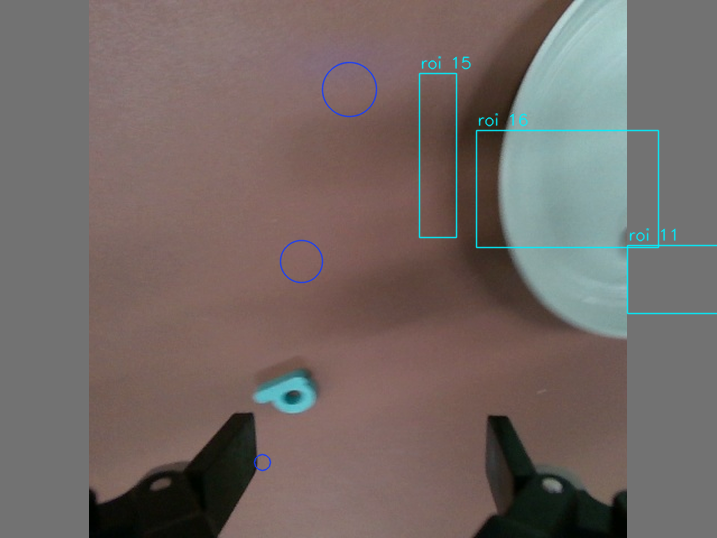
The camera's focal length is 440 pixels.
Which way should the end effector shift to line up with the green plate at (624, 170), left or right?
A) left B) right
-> B
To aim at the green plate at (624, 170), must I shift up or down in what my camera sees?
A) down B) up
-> B
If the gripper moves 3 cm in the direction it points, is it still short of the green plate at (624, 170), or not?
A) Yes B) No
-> A
